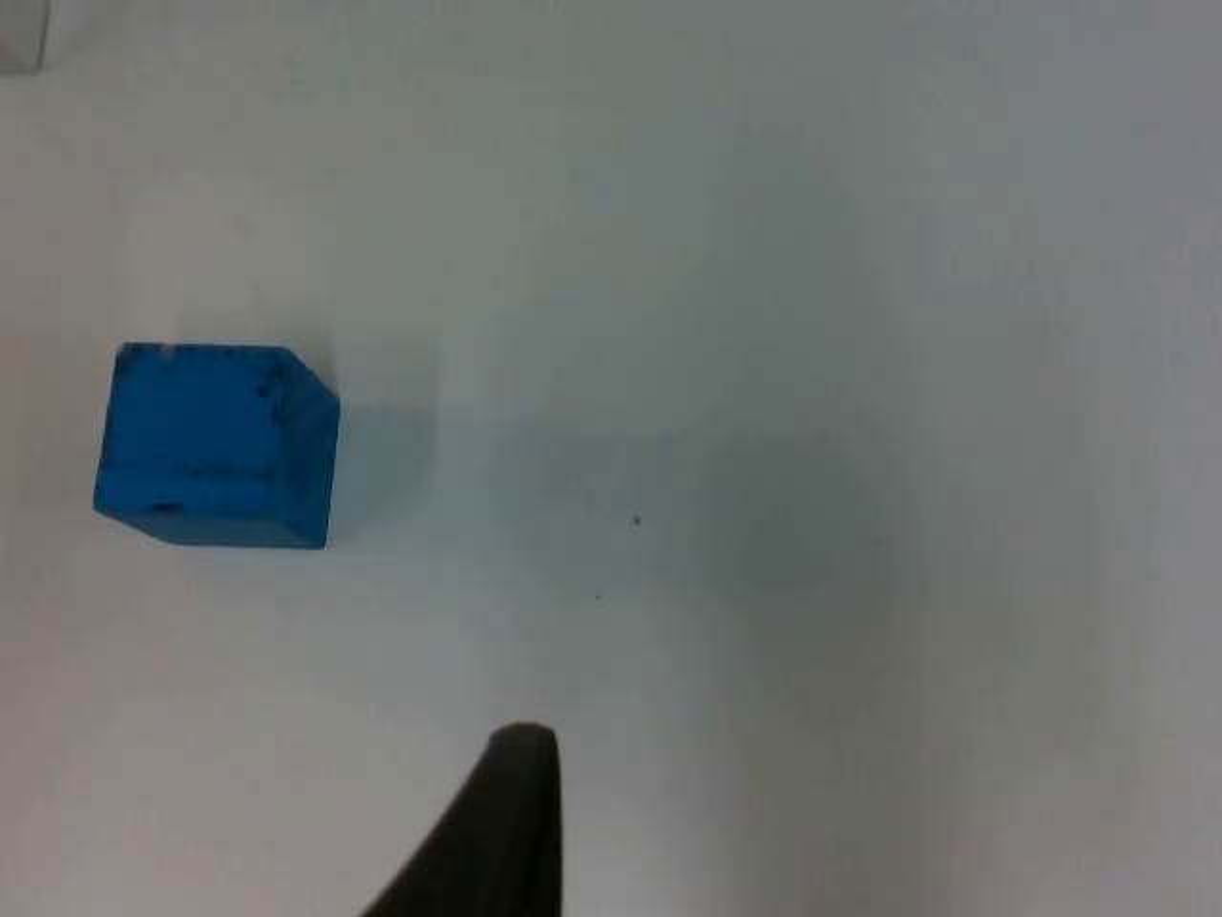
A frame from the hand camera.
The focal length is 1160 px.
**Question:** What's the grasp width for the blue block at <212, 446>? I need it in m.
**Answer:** 0.068 m

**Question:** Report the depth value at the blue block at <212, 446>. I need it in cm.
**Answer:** 32.4 cm

